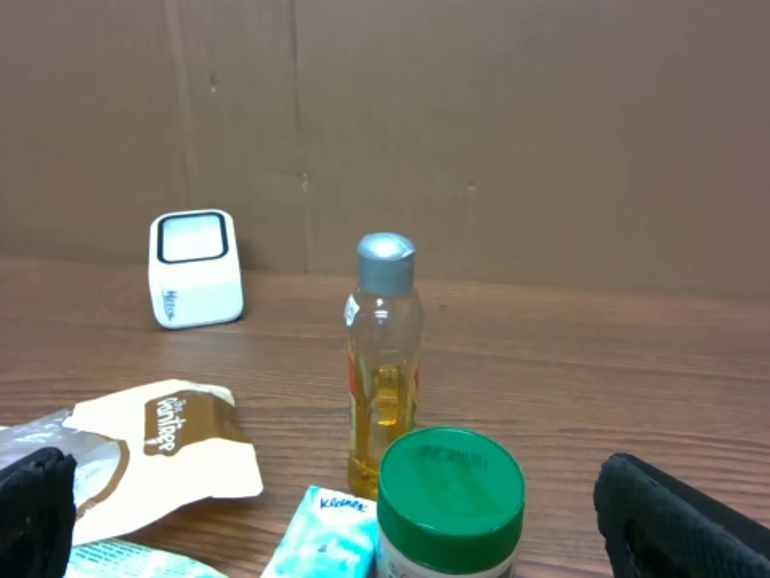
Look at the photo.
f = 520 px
Aiming the tool tip at the green packet without moving forward requires 11.8 cm to the left and 16.0 cm down.
Along where the gripper points, the separation between its tips and the green packet is 11.0 cm.
